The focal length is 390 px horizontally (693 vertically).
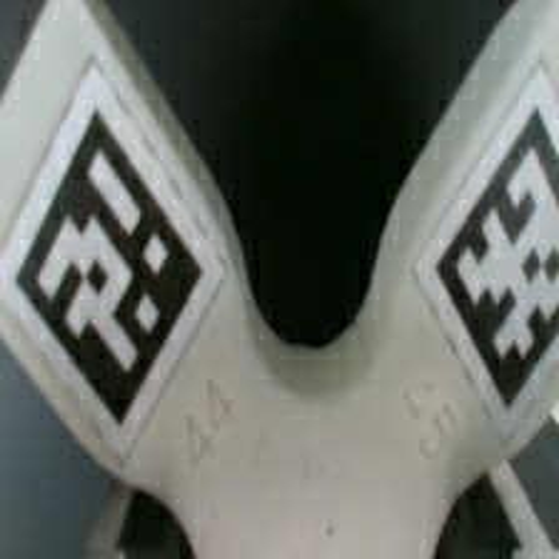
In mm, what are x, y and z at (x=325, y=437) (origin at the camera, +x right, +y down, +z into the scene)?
(7, 16, 68)

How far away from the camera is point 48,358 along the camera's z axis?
6.2cm

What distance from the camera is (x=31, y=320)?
0.061 metres

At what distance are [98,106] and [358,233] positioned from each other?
2.55 inches

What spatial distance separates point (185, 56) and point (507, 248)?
0.236 ft

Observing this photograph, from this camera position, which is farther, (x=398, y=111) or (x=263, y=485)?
(x=398, y=111)

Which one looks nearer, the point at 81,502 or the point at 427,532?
the point at 427,532

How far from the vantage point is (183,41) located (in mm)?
94

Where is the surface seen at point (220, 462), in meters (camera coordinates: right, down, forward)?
(-0.011, 0.018, 0.068)

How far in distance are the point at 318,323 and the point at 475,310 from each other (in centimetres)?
4.6

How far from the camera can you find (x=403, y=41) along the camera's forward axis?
0.096m

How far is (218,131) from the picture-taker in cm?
9.7

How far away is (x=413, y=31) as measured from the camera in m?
0.096

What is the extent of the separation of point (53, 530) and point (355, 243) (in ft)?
0.307

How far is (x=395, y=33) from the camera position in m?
0.095

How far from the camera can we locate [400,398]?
0.218 ft

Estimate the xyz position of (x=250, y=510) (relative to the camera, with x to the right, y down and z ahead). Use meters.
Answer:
(-0.006, 0.023, 0.069)

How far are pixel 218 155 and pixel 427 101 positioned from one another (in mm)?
52

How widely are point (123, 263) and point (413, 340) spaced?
4.6cm

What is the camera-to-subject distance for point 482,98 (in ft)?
0.197

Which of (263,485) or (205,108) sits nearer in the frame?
(263,485)
